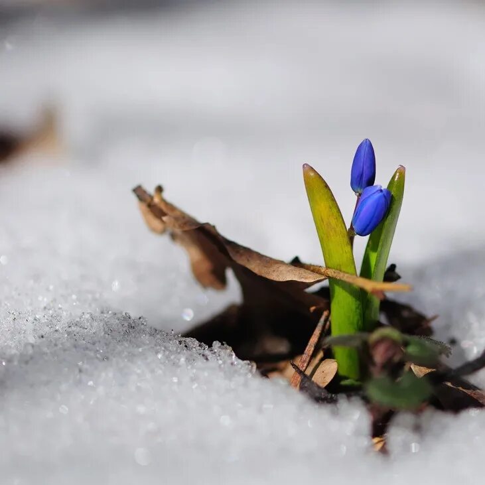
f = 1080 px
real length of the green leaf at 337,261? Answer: 2 inches
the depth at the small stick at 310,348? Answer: 11 inches
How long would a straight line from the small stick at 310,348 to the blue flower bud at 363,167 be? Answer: 2 inches
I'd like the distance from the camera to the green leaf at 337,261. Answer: 11 inches
